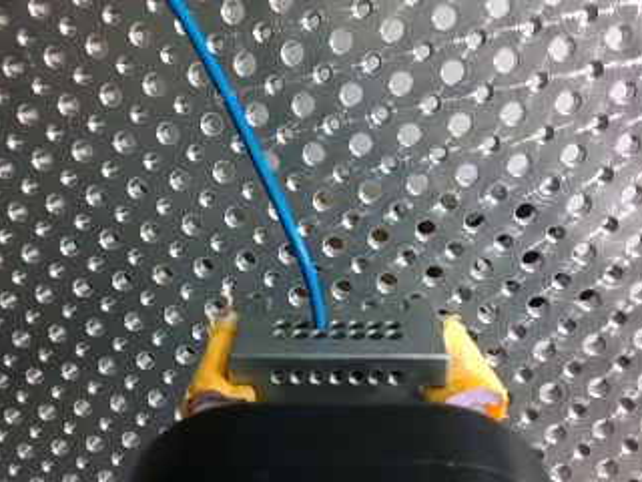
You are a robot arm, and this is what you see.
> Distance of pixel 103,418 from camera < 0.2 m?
No.
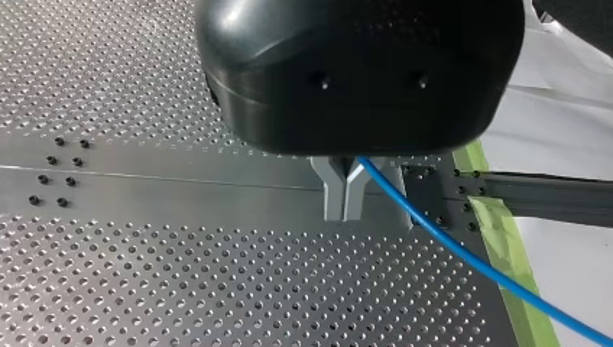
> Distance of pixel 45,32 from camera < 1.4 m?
Yes.
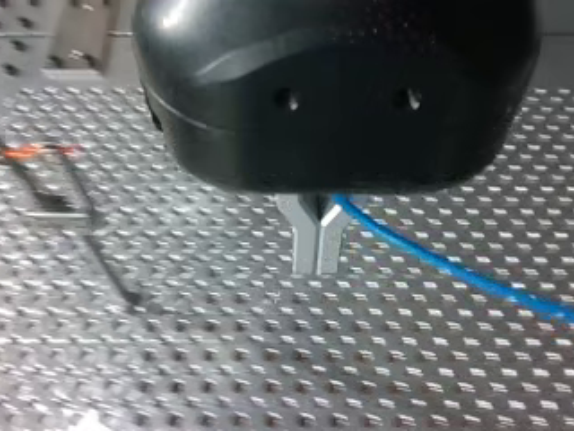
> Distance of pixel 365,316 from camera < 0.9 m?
Yes.
